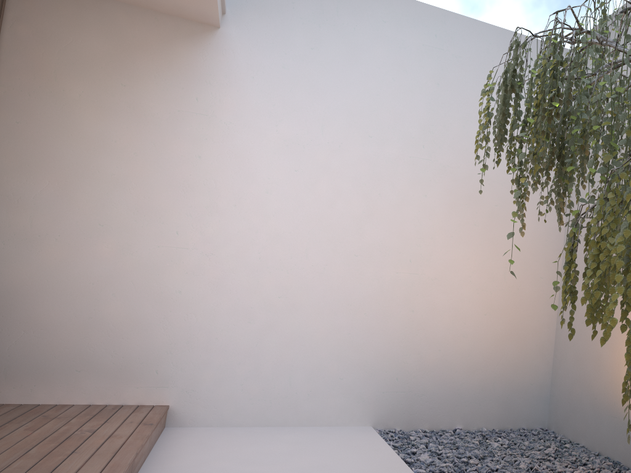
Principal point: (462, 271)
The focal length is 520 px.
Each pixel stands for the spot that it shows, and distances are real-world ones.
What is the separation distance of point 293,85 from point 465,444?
9.06 ft

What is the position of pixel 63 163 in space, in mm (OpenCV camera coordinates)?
(-2374, -641, 3073)

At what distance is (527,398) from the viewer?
4.23 m

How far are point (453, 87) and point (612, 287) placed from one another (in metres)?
3.24

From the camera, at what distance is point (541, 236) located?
432 centimetres

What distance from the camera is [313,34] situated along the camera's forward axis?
144 inches

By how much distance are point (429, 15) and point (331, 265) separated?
6.75 ft

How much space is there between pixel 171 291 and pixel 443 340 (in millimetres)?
1882

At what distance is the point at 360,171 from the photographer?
12.3 ft

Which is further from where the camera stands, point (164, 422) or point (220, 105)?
point (220, 105)

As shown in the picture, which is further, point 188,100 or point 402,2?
point 402,2

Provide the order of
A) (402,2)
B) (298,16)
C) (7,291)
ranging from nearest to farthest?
1. (7,291)
2. (298,16)
3. (402,2)

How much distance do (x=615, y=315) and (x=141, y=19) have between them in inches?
145

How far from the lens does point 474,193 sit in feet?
13.4

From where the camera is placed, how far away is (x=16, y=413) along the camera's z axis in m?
2.76

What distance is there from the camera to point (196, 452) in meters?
2.81

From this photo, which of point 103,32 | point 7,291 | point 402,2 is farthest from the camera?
point 402,2

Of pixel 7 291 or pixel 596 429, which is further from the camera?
pixel 596 429

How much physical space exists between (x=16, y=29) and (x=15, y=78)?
0.29 metres

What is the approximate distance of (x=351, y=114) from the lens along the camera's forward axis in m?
3.74

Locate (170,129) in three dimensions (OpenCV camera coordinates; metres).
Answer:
(-1.87, -0.90, 3.29)

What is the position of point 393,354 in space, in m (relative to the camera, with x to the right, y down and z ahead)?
(-0.49, 0.61, 3.81)

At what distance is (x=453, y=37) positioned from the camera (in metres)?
4.06
